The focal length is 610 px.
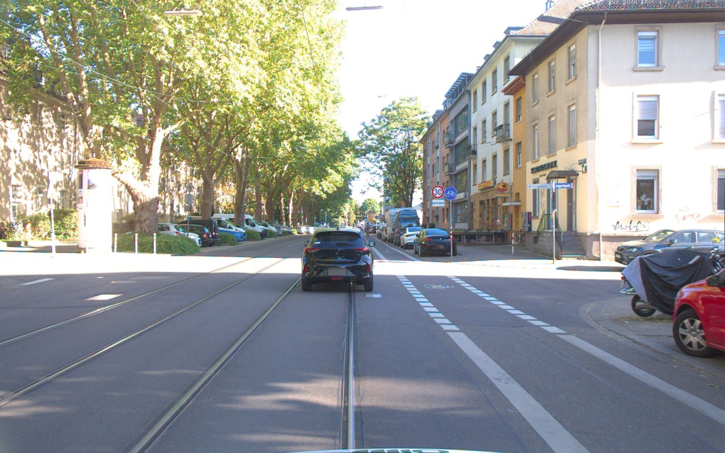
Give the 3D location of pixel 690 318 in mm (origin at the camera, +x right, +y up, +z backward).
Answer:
(4047, -1140, -7672)

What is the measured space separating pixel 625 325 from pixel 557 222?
2035cm

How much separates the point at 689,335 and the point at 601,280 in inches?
447

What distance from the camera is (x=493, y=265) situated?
25190mm

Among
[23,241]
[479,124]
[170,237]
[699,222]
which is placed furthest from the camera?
[479,124]

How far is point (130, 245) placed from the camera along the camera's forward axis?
30520 mm

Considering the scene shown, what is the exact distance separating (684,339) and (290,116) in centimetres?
3412

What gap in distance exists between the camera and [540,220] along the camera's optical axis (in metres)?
32.6

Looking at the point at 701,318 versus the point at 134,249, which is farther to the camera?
the point at 134,249

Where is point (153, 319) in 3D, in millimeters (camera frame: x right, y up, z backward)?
(-3503, -1500, -9960)

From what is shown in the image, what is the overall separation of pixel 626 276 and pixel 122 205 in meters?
57.2

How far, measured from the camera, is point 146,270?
20.4 m

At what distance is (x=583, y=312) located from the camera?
11873mm

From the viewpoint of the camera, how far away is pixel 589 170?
2603 cm

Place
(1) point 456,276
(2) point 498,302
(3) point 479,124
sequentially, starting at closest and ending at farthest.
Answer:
1. (2) point 498,302
2. (1) point 456,276
3. (3) point 479,124

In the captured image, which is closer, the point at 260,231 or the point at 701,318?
the point at 701,318

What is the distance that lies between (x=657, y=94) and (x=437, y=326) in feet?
68.7

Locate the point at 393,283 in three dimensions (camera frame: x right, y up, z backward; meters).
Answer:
(0.68, -1.58, -16.74)

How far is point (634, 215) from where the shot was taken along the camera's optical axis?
2587cm

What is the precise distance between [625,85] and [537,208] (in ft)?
30.4

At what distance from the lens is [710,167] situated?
25693 millimetres

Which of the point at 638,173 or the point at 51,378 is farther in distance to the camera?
the point at 638,173

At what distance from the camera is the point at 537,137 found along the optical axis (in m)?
33.5
